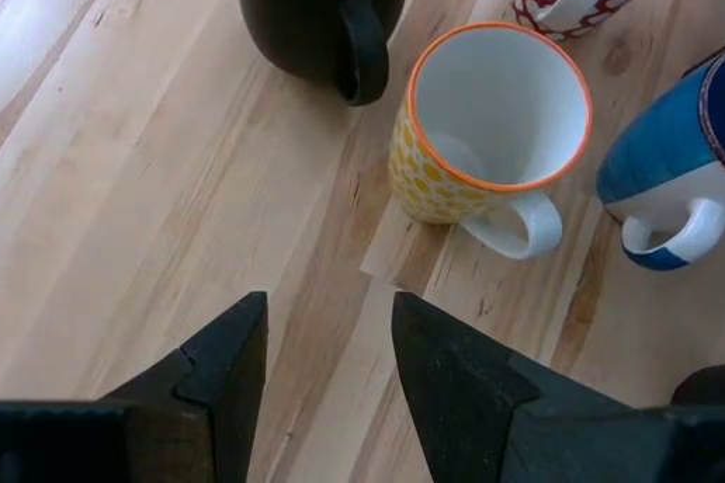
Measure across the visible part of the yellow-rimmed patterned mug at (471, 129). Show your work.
True span ≈ 8.1 cm
Opposite edges: (401, 109), (576, 159)
Span in pixels = √((576 - 401)² + (159 - 109)²) = 182 px
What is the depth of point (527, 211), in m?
0.21
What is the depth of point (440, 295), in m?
0.29
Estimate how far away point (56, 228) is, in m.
0.31
